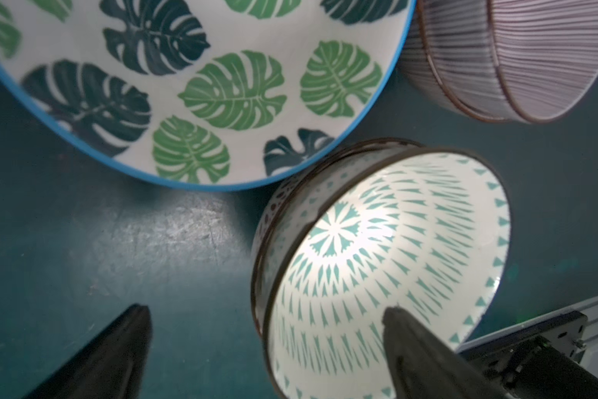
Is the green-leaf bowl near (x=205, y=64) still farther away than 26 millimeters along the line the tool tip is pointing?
Yes
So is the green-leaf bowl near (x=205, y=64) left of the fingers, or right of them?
The answer is left.
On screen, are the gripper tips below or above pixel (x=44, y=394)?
The gripper tips appear above pixel (x=44, y=394) in the 2D image.
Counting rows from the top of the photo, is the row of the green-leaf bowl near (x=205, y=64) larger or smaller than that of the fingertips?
The row number is smaller for the green-leaf bowl near (x=205, y=64).
